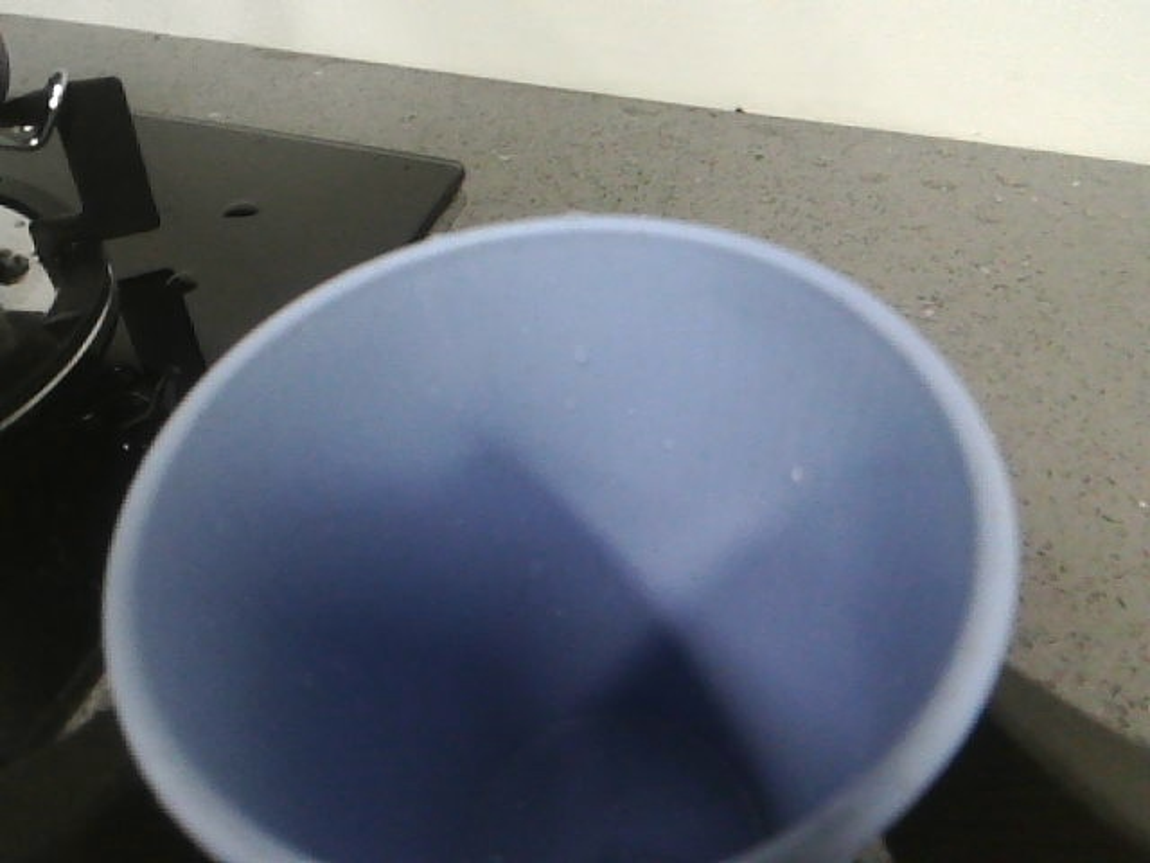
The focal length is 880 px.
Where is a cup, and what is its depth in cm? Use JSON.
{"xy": [559, 538], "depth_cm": 12.7}
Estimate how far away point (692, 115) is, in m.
0.42
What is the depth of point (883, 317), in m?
0.08
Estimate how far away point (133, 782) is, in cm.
7.0
